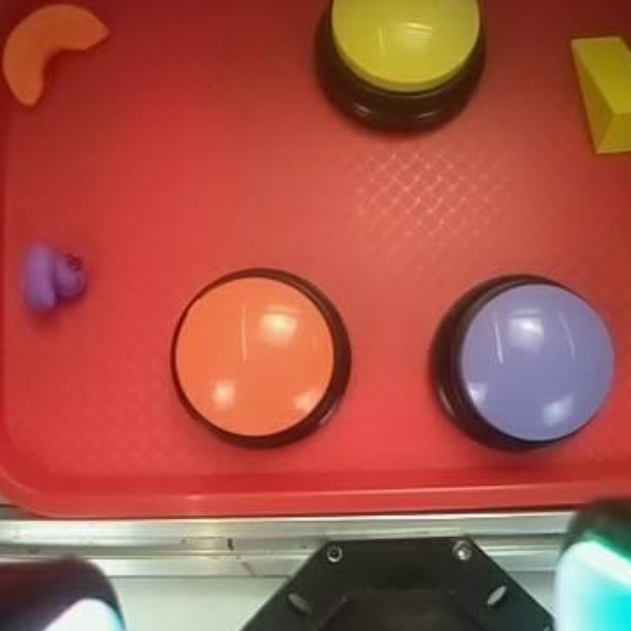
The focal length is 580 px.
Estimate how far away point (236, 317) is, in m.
0.27
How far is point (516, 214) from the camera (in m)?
0.31
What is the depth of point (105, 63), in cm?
31.1
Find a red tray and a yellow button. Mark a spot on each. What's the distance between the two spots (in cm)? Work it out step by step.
Red tray: pixel (184, 154), depth ≈ 31.0 cm
Yellow button: pixel (404, 11), depth ≈ 27.6 cm
Difference in the image plane ≈ 13.1 cm
Depth difference = 31.0 - 27.6 = 3.4 cm
Distance = √(difference in the image plane² + depth difference²) = √(13.1² + 3.4²) = 13.5 cm
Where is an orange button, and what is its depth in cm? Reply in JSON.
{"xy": [261, 343], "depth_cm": 26.5}
